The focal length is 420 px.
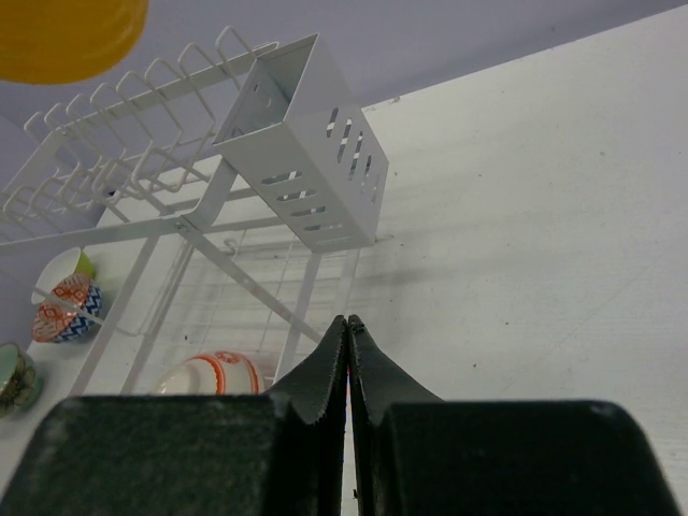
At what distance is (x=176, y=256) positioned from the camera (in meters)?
0.623

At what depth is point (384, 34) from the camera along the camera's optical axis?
0.580 m

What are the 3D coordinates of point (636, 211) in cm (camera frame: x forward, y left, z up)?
(36.9, -25.1, 4.7)

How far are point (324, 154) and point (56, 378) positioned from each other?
2.057 feet

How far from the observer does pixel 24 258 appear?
796 millimetres

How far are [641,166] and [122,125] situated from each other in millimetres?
831

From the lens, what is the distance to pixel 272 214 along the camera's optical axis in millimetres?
579

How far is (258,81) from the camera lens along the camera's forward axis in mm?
266

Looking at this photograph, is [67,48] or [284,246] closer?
[67,48]

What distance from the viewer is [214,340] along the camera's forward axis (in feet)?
1.643

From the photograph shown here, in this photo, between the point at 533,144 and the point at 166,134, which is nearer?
the point at 533,144

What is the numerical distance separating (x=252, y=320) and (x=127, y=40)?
1.107 ft

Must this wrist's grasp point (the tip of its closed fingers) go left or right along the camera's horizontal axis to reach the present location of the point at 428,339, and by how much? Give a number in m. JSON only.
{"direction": "right", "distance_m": 0.072}

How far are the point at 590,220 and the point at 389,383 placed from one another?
1.213ft

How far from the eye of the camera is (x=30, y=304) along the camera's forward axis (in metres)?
0.805

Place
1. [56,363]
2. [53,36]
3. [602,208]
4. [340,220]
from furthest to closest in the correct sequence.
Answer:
[56,363], [602,208], [340,220], [53,36]

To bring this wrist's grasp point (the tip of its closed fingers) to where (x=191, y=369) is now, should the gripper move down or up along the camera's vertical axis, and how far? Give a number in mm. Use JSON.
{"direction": "down", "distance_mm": 72}

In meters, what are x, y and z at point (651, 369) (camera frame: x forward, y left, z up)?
(0.302, -0.217, -0.076)

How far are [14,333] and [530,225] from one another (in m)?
0.896

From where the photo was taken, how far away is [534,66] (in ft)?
1.715

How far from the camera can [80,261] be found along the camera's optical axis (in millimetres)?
734

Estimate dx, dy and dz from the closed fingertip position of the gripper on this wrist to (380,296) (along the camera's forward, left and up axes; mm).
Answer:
(291, -30, -15)

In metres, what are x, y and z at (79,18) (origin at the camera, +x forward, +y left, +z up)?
(0.185, 0.121, 0.109)

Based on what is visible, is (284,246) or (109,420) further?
(284,246)

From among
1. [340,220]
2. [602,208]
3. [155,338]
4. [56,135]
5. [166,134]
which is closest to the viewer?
[340,220]

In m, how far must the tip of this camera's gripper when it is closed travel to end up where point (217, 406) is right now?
0.116

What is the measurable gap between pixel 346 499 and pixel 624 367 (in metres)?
0.297
